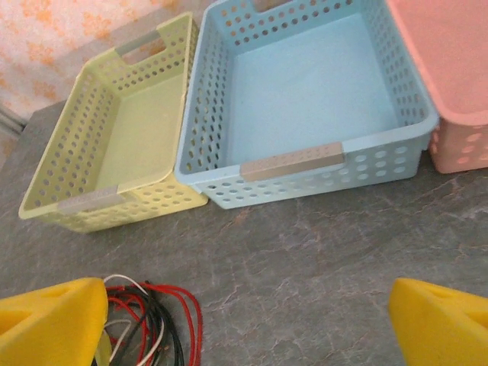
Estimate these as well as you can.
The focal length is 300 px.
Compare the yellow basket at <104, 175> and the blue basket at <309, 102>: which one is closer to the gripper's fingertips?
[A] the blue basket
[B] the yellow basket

A

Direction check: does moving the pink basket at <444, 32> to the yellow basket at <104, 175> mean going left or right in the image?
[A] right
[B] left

B

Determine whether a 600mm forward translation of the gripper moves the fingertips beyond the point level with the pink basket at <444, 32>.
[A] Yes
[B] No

A

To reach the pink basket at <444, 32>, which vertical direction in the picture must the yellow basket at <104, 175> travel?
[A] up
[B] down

A

